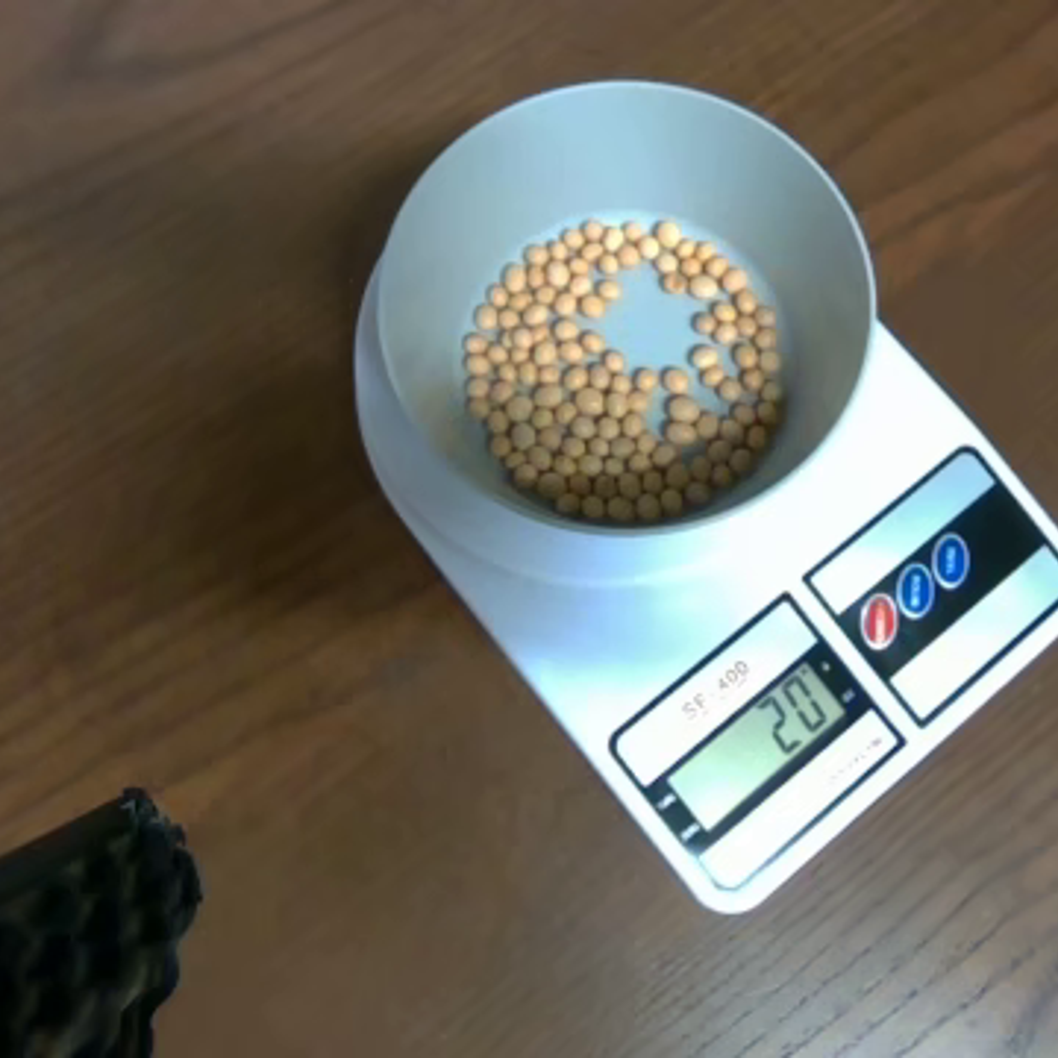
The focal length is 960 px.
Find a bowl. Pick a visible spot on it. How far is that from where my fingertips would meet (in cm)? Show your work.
Where the fingertips would meet: at (633, 868), depth ≈ 9.5 cm
Bowl: at (618, 151), depth ≈ 25.9 cm
Forward = object depth - fingertip depth = 25.9 - 9.5 = 16.4 cm
Right of the fingertips ≈ -0.6 cm
Down from the fingertips ≈ -13.7 cm
Straight-line distance = sqrt(forward^2 + right^2 + down^2) = sqrt(16.4^2 + (-0.6)^2 + (-13.7)^2) = 21.4 cm
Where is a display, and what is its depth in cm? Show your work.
Pixel: (783, 724)
Edges: (687, 805), (827, 688)
Apparent span = sqrt((827 - 687)^2 + (805 - 688)^2) = 182 px
Physical span ≈ 5.2 cm
Depth = focal length * physical span / apparent span = 960 * 5.2 / 182 = 27.4 cm
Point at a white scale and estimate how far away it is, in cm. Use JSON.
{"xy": [762, 650], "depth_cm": 27.3}
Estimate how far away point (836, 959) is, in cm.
27.2
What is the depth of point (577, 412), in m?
0.26
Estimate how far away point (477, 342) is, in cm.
26.3
